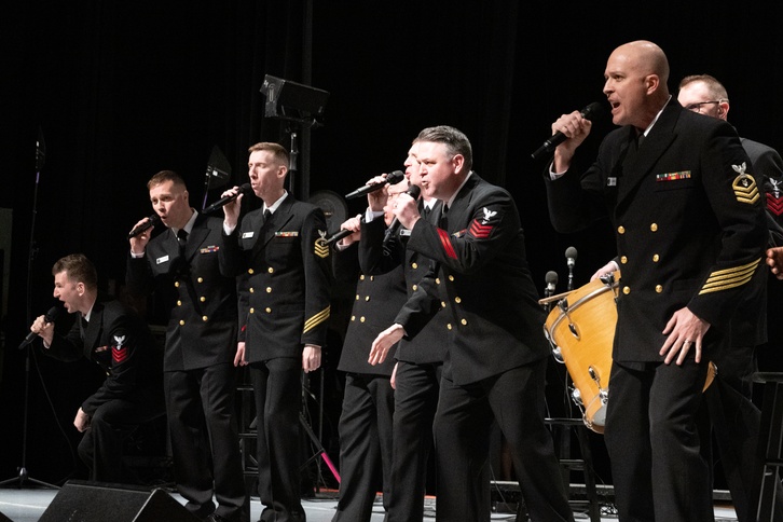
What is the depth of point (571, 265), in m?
16.414
